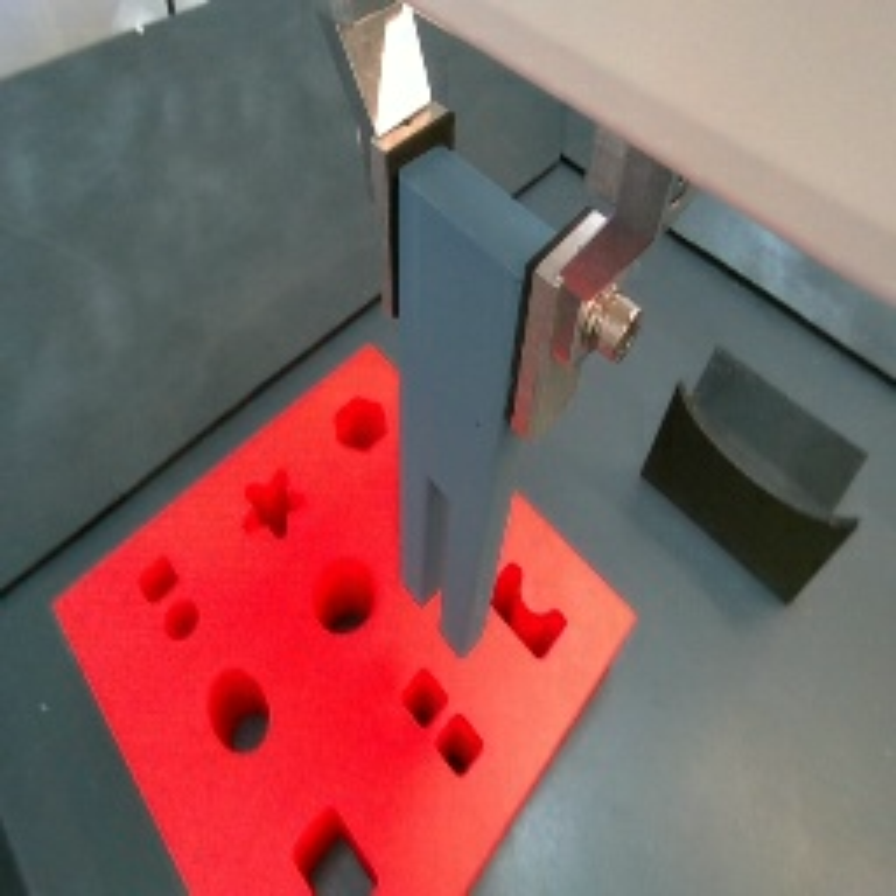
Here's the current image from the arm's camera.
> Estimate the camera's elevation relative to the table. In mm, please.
approx. 325 millimeters
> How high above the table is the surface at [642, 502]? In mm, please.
approx. 0 millimeters
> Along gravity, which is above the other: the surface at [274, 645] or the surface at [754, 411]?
the surface at [274, 645]
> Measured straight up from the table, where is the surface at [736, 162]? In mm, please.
approx. 292 millimeters
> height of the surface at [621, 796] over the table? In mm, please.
approx. 0 millimeters
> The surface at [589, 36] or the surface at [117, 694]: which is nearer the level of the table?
the surface at [117, 694]
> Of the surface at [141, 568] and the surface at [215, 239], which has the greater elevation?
the surface at [215, 239]
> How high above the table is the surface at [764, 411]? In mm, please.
approx. 23 millimeters
